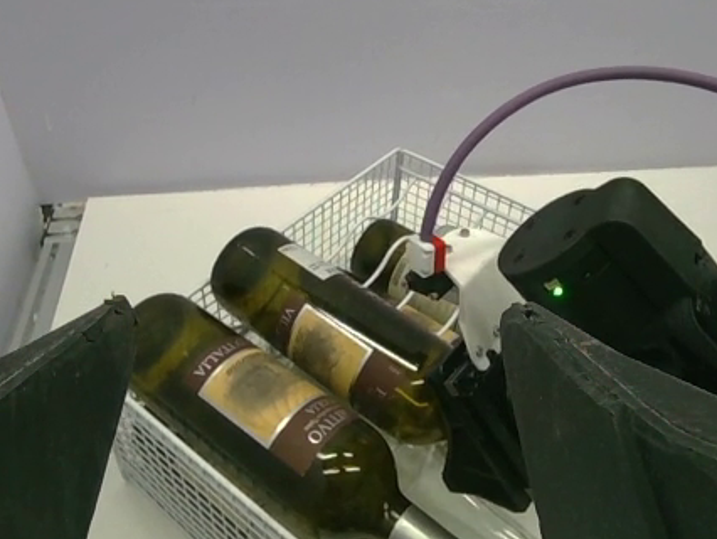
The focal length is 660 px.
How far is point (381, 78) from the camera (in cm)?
80.5
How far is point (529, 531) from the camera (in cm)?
50.9
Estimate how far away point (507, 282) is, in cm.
32.7
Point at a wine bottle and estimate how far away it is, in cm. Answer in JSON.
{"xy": [268, 282], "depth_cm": 48.6}
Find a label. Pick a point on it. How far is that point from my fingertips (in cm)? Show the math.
Where the fingertips would meet: at (321, 315), depth ≈ 14.9 cm
Label: at (290, 416), depth ≈ 38.3 cm
Forward = object depth − fingertip depth = 38.3 − 14.9 = 23.4 cm
Right of the fingertips ≈ -2.8 cm
Down from the fingertips ≈ 8.8 cm
Distance = √(forward² + right² + down²) = √(23.4² + (-2.8)² + 8.8²) = 25.2 cm
